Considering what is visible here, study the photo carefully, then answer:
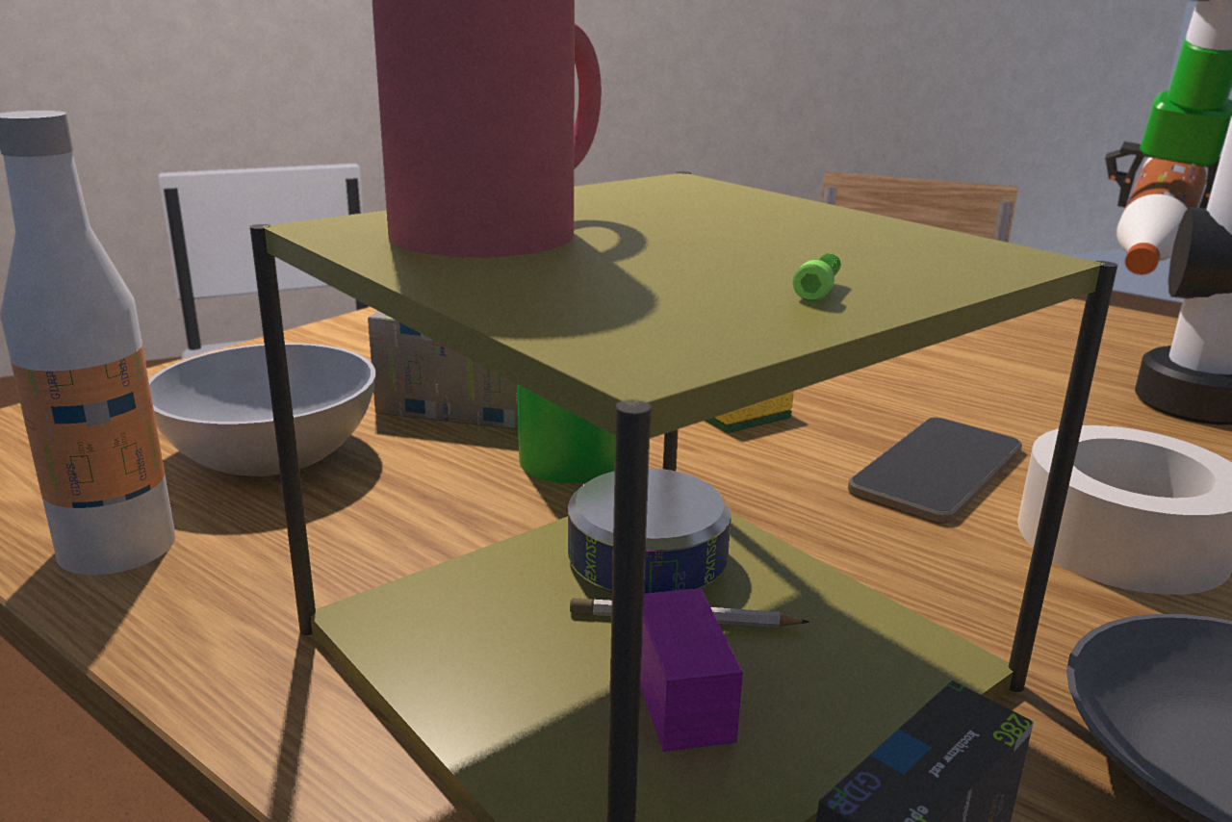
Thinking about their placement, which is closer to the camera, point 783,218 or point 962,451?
point 783,218

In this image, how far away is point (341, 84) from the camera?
11.215 feet

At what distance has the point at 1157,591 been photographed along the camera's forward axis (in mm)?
531

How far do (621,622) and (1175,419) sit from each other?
648 mm

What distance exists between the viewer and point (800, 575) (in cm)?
52.2

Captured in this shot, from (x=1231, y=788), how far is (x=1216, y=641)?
0.262 ft

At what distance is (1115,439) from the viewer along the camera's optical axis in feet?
1.966

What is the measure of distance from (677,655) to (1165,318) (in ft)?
2.656

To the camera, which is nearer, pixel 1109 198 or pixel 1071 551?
pixel 1071 551

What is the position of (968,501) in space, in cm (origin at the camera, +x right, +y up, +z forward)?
(21.7, -5.6, 61.5)

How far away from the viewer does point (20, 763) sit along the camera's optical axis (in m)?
1.696

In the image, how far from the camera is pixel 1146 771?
40.2cm

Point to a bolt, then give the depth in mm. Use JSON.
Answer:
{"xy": [816, 277], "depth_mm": 326}

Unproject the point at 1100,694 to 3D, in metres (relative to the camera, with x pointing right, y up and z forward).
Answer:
(0.209, -0.122, 0.430)

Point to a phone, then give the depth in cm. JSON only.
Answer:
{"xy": [936, 469], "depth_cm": 64.6}

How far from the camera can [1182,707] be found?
440 millimetres

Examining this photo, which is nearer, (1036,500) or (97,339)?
(97,339)

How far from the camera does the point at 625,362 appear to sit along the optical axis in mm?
270

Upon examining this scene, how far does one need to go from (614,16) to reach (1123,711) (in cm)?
367.0
